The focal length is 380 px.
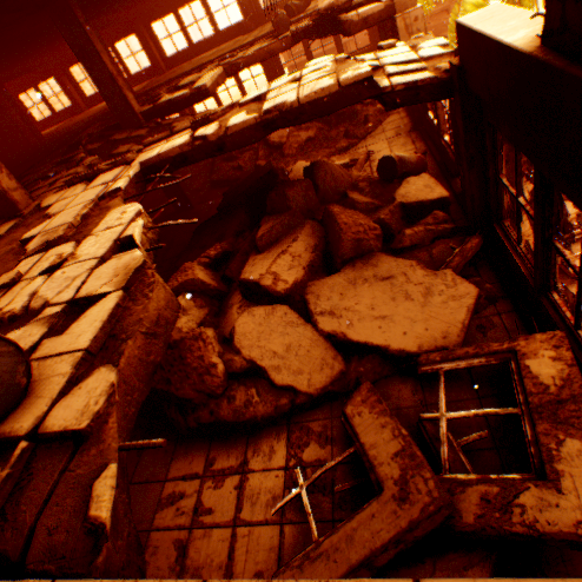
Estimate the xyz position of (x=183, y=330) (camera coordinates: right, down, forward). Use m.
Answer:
(-1.38, 0.49, 4.82)

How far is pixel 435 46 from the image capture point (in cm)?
581

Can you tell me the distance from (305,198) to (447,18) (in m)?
37.0

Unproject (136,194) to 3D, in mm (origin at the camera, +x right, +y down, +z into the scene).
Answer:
(-2052, -1280, 4898)

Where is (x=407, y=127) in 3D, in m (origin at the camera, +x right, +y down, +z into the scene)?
(3.10, -4.40, 10.00)

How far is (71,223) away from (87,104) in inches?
748

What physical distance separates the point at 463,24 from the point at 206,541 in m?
6.18

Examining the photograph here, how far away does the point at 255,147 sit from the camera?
471 inches

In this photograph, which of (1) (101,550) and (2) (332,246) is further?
(2) (332,246)

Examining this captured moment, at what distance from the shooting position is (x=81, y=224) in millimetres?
4584

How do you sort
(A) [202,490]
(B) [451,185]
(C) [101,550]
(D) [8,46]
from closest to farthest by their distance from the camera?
1. (C) [101,550]
2. (A) [202,490]
3. (B) [451,185]
4. (D) [8,46]

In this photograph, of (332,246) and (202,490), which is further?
(332,246)

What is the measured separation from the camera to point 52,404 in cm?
206

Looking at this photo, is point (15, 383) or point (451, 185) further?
point (451, 185)

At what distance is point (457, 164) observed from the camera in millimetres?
6736

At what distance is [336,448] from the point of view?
438cm

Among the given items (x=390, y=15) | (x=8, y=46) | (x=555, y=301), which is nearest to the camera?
(x=555, y=301)

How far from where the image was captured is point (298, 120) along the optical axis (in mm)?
5093

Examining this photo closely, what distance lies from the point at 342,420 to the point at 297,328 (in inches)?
51.5

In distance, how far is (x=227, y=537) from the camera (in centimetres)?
412

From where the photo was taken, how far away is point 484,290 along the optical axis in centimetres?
511

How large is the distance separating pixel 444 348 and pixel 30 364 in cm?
412

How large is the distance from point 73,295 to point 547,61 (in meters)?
3.82
